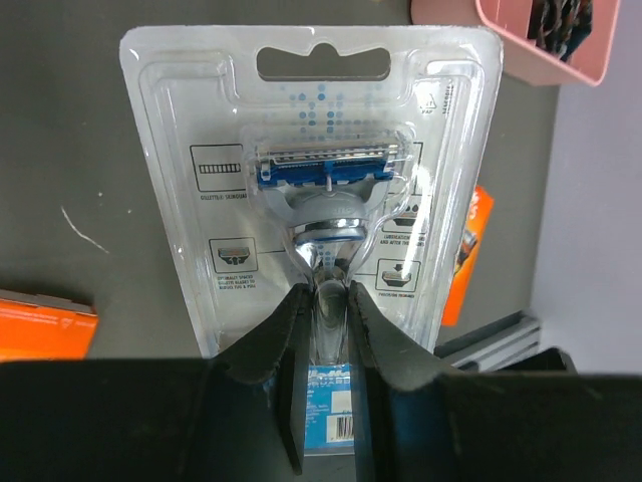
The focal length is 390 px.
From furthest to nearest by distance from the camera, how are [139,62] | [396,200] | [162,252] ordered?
[162,252], [396,200], [139,62]

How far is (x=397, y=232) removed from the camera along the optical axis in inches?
5.29

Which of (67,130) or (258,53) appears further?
(67,130)

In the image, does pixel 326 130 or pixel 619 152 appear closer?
pixel 326 130

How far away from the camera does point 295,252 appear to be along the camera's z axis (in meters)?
0.13

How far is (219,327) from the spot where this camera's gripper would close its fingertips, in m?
0.04

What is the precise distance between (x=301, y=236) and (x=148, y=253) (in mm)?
204

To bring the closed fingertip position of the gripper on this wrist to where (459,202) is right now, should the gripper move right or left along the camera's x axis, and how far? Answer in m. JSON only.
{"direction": "right", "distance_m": 0.042}

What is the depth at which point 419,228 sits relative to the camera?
13.3 cm

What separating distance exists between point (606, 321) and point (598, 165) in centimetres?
25.4

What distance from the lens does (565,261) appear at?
0.67 m

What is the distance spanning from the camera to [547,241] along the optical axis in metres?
0.68

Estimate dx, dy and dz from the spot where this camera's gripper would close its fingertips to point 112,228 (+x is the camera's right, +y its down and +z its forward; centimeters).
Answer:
(-14.8, -2.8, 11.8)

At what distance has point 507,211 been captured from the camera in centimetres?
58.8

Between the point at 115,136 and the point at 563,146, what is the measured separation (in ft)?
2.17

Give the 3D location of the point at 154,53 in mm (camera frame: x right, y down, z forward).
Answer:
(-43, -47, 97)

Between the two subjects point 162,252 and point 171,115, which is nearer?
point 171,115

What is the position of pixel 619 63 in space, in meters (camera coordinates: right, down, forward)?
(0.434, -0.263, 0.574)

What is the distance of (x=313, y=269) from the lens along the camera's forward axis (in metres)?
0.13

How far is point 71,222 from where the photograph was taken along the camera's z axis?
0.827 ft

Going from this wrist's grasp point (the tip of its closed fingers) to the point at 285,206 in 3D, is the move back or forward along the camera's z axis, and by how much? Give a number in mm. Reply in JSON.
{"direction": "back", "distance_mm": 32}

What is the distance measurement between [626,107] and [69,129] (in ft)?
2.30

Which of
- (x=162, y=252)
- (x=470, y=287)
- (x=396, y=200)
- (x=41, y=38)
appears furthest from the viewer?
(x=470, y=287)

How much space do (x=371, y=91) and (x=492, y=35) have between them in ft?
0.11

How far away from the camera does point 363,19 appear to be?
363 mm

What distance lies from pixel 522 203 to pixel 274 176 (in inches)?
23.53

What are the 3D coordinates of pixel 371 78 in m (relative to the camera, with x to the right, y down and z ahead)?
(0.012, -0.044, 0.105)
